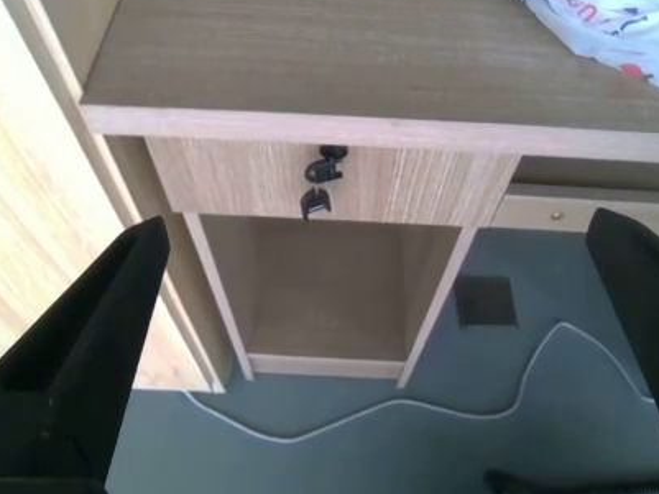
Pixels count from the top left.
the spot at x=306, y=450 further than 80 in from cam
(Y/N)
N
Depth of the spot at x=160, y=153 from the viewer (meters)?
0.451 m
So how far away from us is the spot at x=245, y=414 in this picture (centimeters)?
98.9 cm
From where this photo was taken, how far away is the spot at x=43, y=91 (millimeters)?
331 mm
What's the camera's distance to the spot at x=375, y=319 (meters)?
0.950 m
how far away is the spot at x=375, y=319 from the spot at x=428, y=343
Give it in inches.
7.4 in
